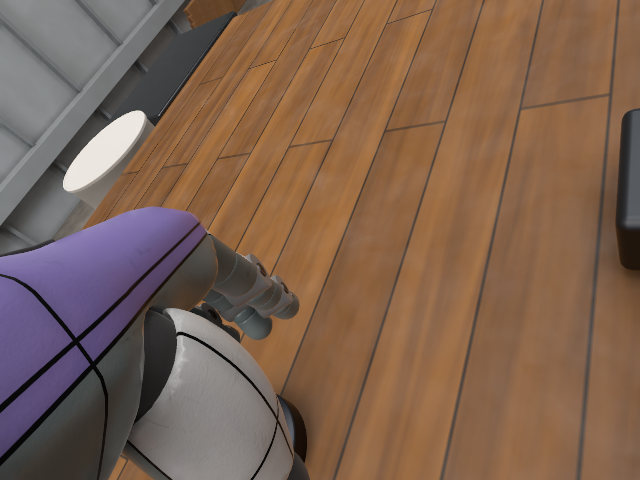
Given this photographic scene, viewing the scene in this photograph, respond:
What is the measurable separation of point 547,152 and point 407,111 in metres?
0.196

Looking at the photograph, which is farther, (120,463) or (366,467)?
(120,463)

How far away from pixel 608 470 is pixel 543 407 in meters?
0.048

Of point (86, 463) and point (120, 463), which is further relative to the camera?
point (120, 463)

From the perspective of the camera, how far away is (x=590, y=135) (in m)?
0.410

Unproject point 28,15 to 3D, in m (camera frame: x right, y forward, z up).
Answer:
(-2.045, 3.188, 1.575)

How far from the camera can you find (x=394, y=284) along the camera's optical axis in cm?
42.5

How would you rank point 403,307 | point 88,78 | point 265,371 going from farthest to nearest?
point 88,78 > point 265,371 > point 403,307

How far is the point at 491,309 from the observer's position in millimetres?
362

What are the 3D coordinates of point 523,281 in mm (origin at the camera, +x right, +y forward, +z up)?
(162, 362, -33)

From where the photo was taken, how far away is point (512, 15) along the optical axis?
22.64 inches

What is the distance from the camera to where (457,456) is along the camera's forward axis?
313 mm

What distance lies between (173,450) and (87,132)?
3.957 meters

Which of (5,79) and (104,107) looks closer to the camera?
(5,79)

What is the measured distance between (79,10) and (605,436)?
165.57 inches

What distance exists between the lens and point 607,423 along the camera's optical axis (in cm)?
28.1

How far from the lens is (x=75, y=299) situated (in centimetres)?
7.0

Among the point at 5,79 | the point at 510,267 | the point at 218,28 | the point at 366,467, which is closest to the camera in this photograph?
the point at 366,467

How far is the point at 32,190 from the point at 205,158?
3.042 m

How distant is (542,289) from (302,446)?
0.227 m

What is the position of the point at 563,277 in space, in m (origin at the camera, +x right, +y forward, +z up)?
(0.186, 0.347, -0.029)

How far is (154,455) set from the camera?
0.273ft

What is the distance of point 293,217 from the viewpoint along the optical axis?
0.564 metres
